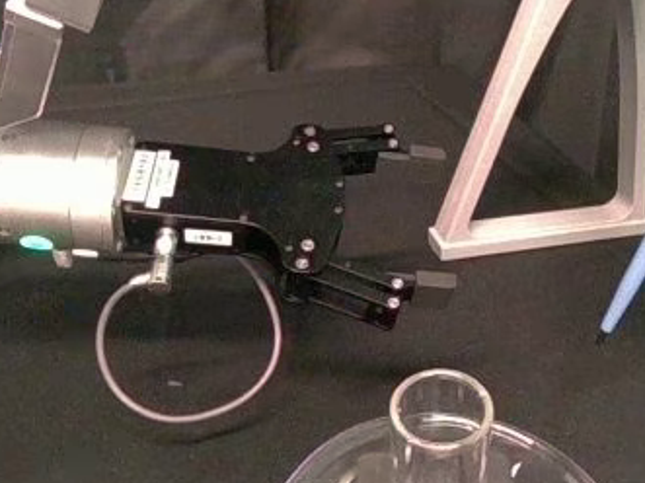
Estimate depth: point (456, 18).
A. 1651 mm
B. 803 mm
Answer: B
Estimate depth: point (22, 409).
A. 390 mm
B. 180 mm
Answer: A
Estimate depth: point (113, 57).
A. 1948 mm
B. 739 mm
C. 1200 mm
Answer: B
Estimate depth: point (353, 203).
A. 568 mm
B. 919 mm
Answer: A
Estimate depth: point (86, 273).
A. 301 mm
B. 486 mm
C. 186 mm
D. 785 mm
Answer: B
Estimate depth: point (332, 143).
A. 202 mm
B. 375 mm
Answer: B
